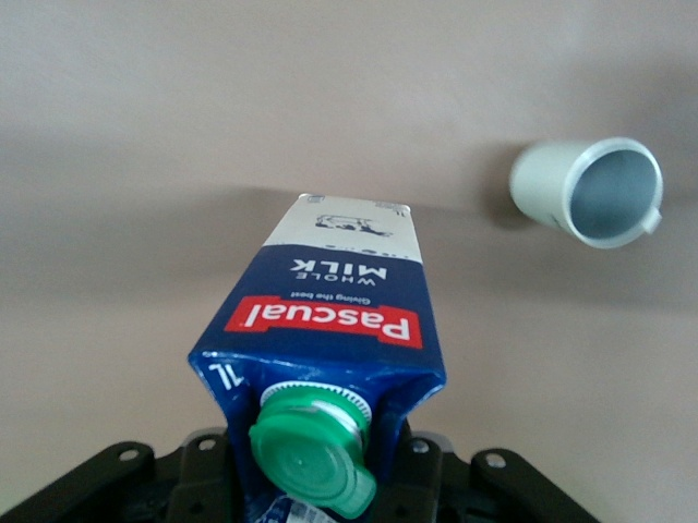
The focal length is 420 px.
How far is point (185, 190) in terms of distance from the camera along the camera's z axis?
1.238 ft

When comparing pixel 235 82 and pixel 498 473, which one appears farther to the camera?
pixel 235 82

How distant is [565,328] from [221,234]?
381 millimetres

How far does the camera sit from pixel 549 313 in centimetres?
46.1

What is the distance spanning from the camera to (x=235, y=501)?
103 millimetres

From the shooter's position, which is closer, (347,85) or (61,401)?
(347,85)

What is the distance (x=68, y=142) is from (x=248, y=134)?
0.150 meters

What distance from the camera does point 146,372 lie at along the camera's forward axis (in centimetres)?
42.7

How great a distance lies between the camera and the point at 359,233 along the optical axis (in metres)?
0.201

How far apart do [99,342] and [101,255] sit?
0.090 meters

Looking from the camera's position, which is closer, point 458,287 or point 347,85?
point 347,85

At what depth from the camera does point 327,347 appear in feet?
0.363

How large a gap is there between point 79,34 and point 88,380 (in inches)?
12.47

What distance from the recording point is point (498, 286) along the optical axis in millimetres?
444

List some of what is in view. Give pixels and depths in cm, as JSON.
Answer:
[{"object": "milk", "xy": [333, 316], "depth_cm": 12.6}, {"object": "round green cap", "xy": [312, 453], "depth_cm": 10.4}]

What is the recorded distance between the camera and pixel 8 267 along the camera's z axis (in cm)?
37.9

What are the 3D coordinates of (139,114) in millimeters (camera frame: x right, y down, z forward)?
(-180, -128, 354)

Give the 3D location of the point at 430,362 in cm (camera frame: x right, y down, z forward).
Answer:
(2.0, 2.5, 11.1)
